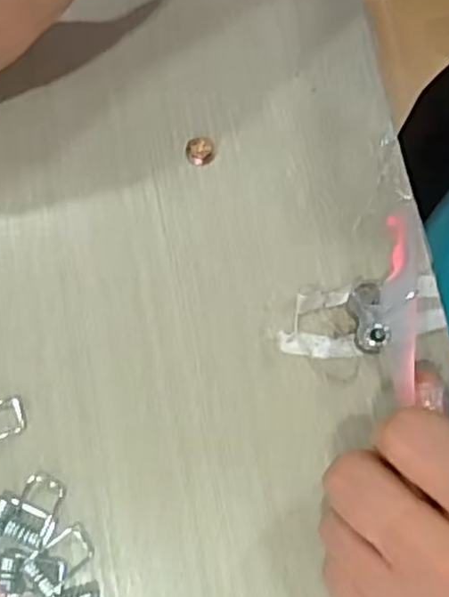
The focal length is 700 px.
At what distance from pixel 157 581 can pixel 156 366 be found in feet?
0.245

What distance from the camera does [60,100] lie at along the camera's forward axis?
0.278m

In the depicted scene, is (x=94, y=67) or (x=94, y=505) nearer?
(x=94, y=505)

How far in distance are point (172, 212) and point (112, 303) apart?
4.2 cm

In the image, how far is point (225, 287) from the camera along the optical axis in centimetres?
26.4

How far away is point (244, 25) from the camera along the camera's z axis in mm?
289

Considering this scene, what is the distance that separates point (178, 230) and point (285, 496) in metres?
0.104

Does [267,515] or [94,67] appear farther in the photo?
[94,67]

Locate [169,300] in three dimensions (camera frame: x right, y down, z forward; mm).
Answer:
(-21, 1, 261)

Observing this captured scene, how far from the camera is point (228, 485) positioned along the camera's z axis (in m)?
0.248

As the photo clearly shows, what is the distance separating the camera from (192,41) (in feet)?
0.939

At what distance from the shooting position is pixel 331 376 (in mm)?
257

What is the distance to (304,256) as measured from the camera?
0.879 ft

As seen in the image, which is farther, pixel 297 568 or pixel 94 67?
pixel 94 67

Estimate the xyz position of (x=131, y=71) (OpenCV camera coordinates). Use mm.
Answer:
(-38, -92, 283)

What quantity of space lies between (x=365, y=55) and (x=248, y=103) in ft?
0.164

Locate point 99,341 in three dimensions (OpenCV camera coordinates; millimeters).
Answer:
(-47, 16, 257)

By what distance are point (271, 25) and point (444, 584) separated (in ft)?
0.701

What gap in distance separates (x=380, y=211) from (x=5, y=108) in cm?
15.3

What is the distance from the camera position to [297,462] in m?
0.250

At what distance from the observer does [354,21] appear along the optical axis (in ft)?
0.946
